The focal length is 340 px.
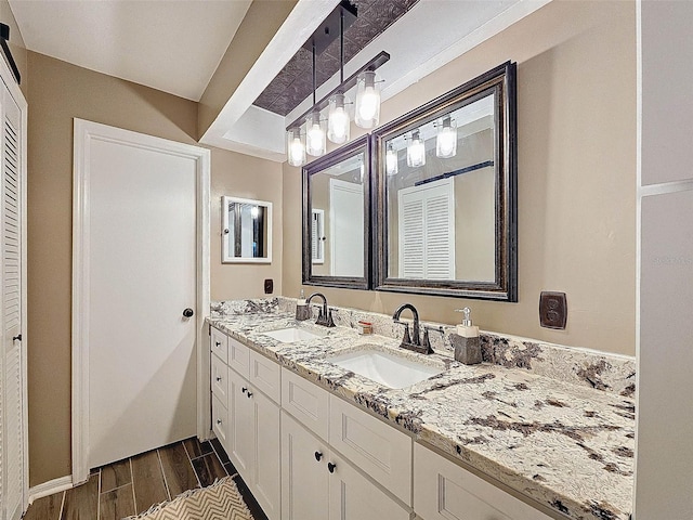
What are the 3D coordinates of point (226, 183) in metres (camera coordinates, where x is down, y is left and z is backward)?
(-0.55, 0.87, -2.44)

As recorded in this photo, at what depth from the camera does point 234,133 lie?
230 cm

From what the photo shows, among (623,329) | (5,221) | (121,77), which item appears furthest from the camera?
(121,77)

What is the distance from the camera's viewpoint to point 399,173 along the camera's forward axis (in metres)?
1.66

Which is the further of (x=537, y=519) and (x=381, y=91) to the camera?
(x=381, y=91)

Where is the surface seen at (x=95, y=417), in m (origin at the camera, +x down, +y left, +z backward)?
(0.90, 1.44, -1.94)

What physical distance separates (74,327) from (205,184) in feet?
3.69

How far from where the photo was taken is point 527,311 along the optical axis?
118cm

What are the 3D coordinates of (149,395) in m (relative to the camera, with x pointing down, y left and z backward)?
(0.85, 1.24, -2.12)

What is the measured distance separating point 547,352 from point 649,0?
959mm

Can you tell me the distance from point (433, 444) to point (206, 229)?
203cm

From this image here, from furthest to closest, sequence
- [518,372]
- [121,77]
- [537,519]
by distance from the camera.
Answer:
[121,77] → [518,372] → [537,519]

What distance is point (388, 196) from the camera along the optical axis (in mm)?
1722

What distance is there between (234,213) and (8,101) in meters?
1.25

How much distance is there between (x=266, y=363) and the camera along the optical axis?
147 cm

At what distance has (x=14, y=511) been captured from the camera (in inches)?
58.6

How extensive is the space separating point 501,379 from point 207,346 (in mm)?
1912

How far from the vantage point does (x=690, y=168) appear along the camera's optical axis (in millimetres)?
385

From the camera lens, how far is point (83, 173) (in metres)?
1.87

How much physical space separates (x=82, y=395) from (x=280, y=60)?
204cm

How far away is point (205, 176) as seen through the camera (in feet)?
7.58

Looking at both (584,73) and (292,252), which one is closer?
(584,73)

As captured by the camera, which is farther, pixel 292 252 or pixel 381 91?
pixel 292 252
